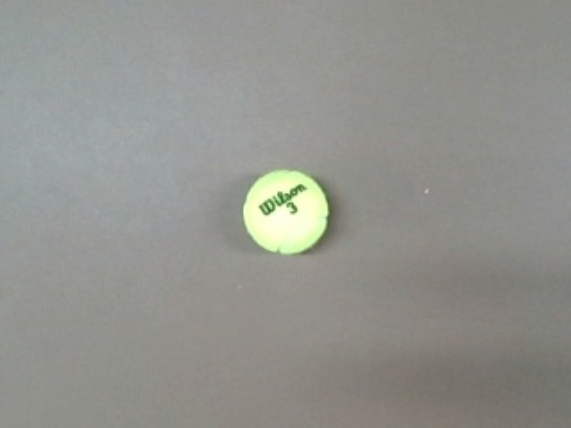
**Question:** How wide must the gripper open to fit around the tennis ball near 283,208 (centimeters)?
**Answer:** approx. 6.7 centimetres

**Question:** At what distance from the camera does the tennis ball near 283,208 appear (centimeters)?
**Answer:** approx. 54.5 centimetres

